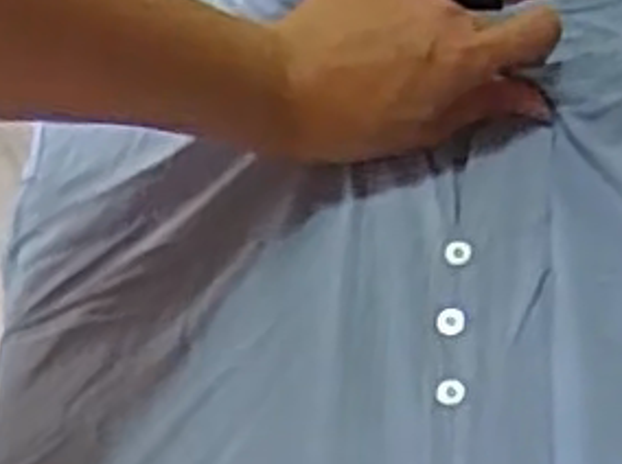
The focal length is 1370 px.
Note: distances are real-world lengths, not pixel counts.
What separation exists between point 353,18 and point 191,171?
0.096m

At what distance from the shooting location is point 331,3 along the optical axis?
0.578 m

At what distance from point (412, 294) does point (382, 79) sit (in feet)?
0.291

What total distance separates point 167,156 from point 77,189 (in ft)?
0.133

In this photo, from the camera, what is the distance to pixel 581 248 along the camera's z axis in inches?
22.12

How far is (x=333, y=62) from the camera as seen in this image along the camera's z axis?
565mm

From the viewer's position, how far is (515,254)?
0.561m

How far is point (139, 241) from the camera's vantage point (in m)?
0.581

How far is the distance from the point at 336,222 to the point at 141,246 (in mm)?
82

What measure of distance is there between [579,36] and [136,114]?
0.721 feet

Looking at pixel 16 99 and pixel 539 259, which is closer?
pixel 16 99

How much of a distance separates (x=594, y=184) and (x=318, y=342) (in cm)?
13.5

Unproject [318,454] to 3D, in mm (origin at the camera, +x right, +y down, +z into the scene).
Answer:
(3, 86, 537)

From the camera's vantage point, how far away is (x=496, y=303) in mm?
554

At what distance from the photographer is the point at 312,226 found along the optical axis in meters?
0.577

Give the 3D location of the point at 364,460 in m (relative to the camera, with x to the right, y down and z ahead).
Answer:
(0.021, 0.089, 0.535)

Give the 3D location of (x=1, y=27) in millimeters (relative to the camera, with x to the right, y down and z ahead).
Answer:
(-93, -62, 418)

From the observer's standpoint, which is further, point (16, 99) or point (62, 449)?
point (62, 449)

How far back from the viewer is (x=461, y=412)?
1.775 ft

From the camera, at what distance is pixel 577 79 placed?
0.582 meters
